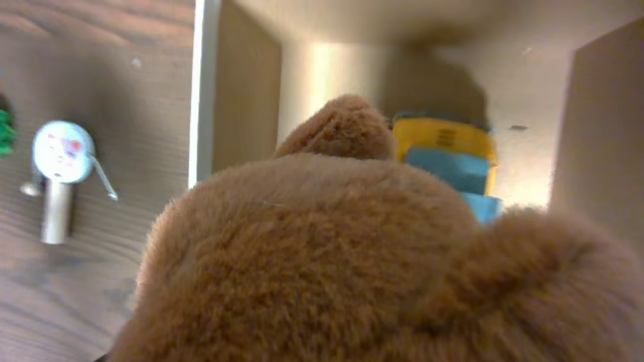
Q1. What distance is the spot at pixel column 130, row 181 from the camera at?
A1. 26.6cm

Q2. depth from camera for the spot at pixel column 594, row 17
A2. 14.8cm

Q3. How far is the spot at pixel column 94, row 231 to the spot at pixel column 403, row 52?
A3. 28.8cm

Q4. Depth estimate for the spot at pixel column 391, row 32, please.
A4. 18.5cm

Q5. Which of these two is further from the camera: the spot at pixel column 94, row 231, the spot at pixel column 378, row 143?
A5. the spot at pixel column 94, row 231

